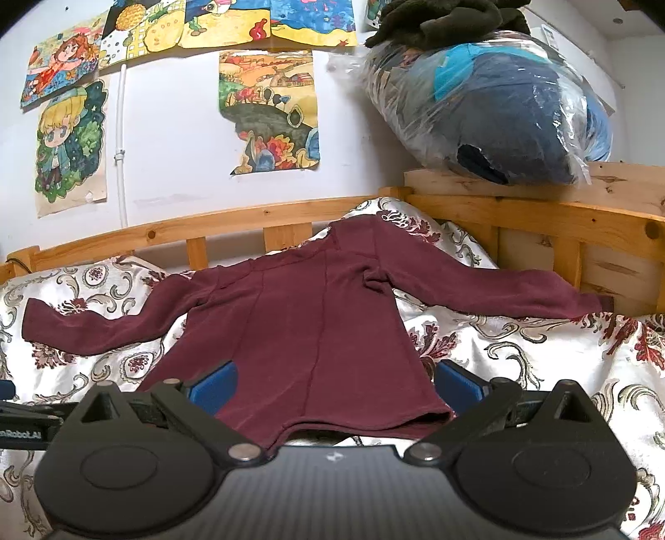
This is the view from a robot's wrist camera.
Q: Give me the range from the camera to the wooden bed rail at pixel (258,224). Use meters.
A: approx. 0.696 meters
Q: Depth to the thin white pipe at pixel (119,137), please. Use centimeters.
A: approx. 57.8 centimeters
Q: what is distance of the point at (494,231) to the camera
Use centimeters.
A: approx. 51.7 centimeters
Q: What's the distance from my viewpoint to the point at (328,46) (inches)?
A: approx. 26.3 inches
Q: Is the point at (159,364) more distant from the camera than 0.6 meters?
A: no
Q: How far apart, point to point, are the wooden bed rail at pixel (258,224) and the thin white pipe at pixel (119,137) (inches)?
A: approx. 18.1 inches
